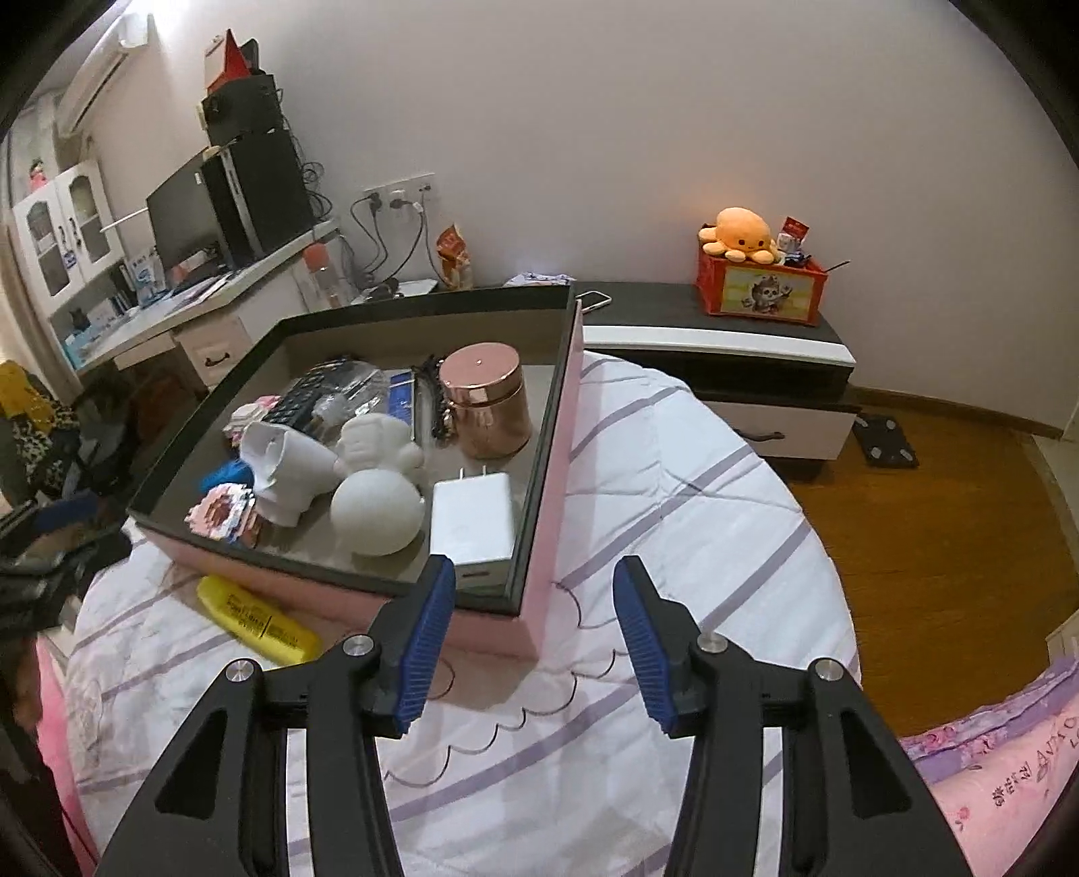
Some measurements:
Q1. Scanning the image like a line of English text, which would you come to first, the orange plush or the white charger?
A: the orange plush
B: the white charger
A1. B

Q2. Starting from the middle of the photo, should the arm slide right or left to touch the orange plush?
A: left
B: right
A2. B

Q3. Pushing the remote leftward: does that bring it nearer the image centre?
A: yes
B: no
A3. B

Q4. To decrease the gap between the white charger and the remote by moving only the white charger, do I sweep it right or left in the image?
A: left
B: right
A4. A

